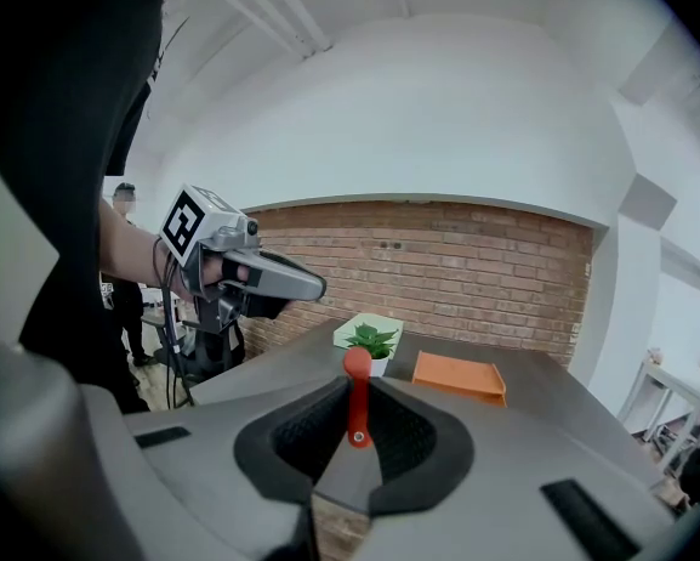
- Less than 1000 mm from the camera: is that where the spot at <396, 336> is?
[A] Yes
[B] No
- A
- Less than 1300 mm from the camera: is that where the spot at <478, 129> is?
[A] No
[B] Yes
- B
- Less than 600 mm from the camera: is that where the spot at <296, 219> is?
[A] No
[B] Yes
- A
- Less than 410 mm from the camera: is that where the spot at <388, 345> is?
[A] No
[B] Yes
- A
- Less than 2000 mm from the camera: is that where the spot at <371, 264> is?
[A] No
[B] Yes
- B
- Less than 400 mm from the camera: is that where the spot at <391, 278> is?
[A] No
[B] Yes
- A
